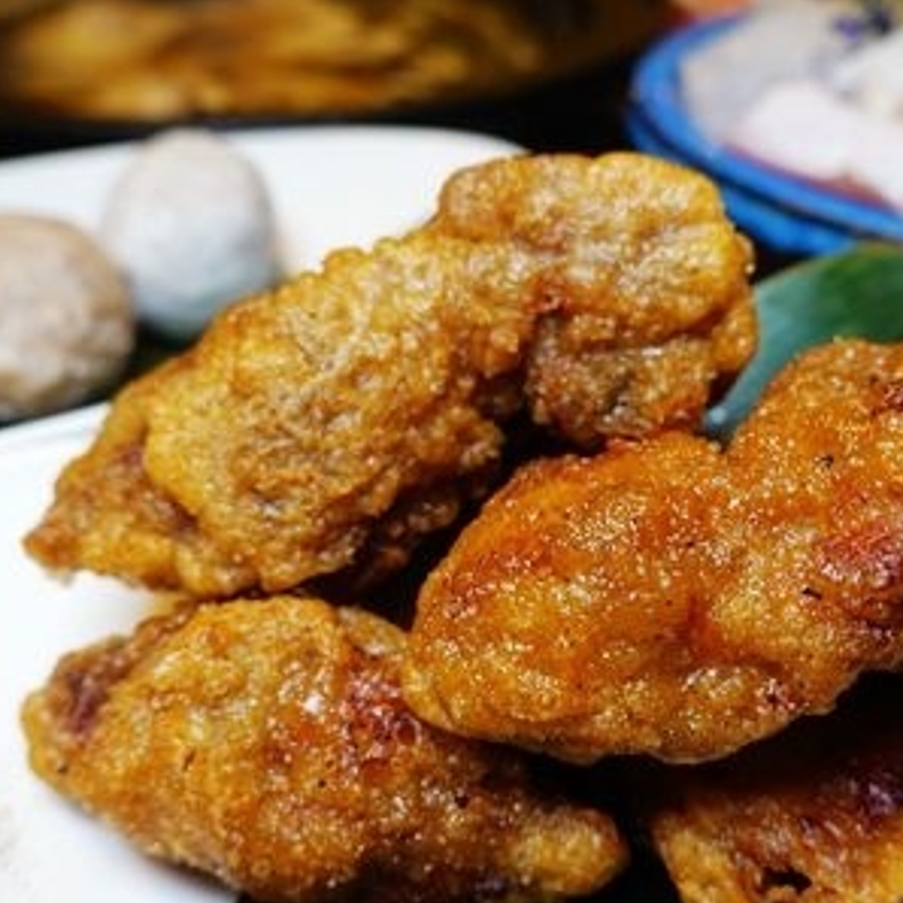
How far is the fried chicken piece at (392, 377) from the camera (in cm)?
20.6
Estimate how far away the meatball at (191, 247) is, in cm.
29.3
